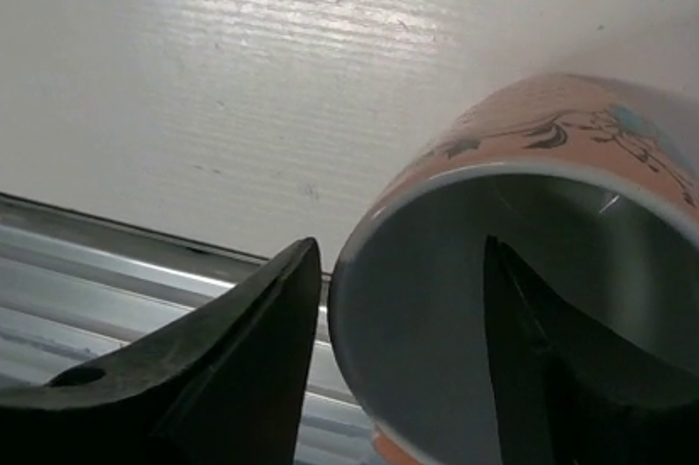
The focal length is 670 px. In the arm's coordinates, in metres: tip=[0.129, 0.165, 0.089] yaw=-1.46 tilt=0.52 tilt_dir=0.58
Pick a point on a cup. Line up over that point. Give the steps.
Cup: pixel (532, 154)
Spot straight below the gripper: (399, 257)
Error right in the picture ≈ 0.030 m
Error up in the picture ≈ 0.035 m
Picture right, in the arm's axes = (cos(yaw), sin(yaw)) = (cos(-1.46), sin(-1.46)) = (0.111, -0.994)
Picture up, in the arm's axes = (-sin(yaw), cos(yaw)) = (0.994, 0.111)
Move = error right × picture right + error up × picture up = 0.030 × (0.111, -0.994) + 0.035 × (0.994, 0.111) = (0.038, -0.026) m
New position = tip + move = (0.129, 0.165) + (0.038, -0.026) = (0.167, 0.139) m
Distance to move = √(0.038² + (-0.026)²) = 0.046 m
Lined up to begin with (within 0.02 m)? 0.046 ≥ 0.02, so no
